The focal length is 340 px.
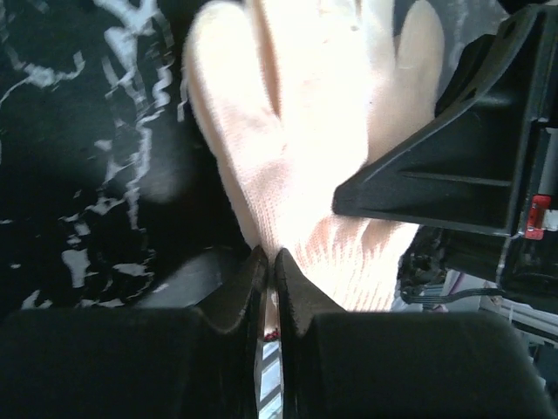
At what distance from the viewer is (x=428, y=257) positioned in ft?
1.161

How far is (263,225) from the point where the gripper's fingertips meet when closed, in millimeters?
16

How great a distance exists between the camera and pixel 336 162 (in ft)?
0.543

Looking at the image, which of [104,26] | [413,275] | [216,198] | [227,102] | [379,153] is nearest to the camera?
[104,26]

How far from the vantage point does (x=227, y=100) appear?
0.129 metres

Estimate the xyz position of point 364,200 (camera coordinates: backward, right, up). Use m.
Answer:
(-0.170, 0.046, 0.006)

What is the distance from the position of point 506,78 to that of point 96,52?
6.64 inches

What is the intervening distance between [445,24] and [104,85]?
28.5cm

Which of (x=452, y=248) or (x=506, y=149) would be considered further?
(x=452, y=248)

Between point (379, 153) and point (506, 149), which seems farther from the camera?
point (379, 153)

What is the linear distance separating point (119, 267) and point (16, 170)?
0.155ft

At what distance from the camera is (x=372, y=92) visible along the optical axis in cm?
18.4

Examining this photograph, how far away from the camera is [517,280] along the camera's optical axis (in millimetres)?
317

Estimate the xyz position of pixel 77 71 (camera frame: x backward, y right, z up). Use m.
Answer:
(-0.104, -0.060, 0.043)

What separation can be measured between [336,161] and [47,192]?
119mm

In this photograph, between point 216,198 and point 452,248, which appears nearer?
point 216,198

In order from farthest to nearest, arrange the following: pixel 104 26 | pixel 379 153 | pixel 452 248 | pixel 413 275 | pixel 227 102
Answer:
pixel 452 248
pixel 413 275
pixel 379 153
pixel 227 102
pixel 104 26

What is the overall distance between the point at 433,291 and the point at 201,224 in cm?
33.4

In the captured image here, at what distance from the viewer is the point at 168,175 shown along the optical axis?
134mm

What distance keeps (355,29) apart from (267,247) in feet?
0.398

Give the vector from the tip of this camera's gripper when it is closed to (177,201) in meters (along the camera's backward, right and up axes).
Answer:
(0.010, -0.038, 0.023)

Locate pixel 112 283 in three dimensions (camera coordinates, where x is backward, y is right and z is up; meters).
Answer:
(-0.127, -0.060, -0.026)

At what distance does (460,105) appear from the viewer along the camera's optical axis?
15.7 centimetres

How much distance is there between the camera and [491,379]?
0.098 ft

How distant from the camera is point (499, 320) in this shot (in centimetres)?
3.4

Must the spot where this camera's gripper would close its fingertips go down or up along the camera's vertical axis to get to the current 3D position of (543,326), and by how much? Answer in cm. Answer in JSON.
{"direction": "down", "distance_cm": 18.1}

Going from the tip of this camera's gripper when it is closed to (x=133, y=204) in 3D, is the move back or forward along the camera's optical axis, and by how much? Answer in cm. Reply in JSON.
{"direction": "back", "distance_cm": 2.3}
